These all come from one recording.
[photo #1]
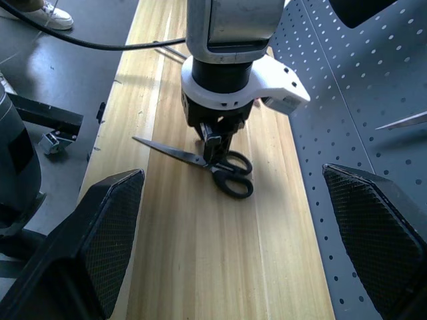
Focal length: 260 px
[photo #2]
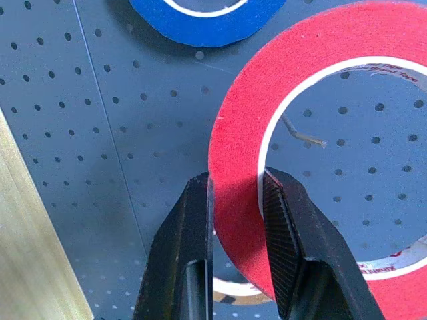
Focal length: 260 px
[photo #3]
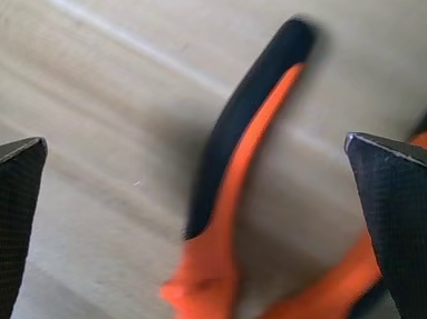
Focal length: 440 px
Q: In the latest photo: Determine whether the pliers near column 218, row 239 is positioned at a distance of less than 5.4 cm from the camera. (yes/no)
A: no
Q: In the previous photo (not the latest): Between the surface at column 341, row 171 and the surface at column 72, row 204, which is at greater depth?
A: the surface at column 72, row 204
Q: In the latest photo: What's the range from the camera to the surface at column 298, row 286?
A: ~14.4 cm
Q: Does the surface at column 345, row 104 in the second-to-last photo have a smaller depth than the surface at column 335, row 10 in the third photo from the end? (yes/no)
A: yes
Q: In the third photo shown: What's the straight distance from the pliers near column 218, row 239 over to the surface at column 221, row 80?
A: ~5.6 cm
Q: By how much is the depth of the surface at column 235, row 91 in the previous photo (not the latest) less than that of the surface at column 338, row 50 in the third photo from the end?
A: 30.6 cm
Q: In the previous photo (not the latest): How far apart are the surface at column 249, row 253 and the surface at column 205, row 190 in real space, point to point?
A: ~3.6 cm
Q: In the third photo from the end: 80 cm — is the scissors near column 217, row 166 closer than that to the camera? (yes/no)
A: yes
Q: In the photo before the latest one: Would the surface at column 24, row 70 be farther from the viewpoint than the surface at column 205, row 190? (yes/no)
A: yes
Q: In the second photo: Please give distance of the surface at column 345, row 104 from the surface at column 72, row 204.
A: ~26.2 cm
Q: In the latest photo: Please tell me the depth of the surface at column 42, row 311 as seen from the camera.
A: ~13.8 cm
